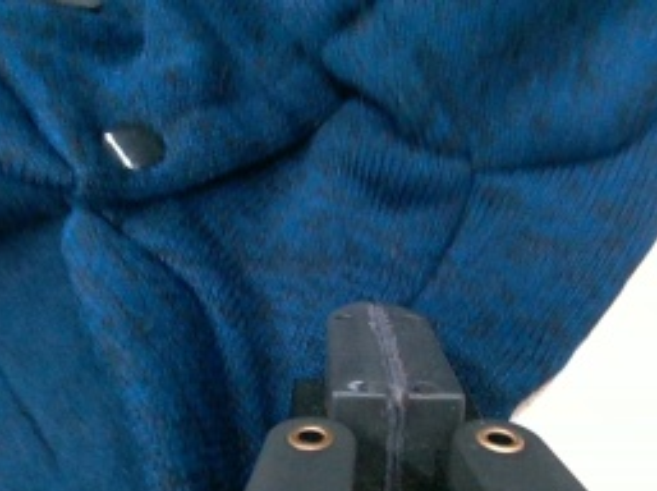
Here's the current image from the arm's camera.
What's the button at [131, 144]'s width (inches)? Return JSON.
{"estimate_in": 0.6}
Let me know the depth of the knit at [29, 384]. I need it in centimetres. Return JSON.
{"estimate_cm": 13.2}
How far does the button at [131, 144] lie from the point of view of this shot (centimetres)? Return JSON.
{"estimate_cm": 15.7}
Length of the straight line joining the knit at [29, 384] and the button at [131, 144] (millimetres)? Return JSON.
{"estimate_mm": 71}
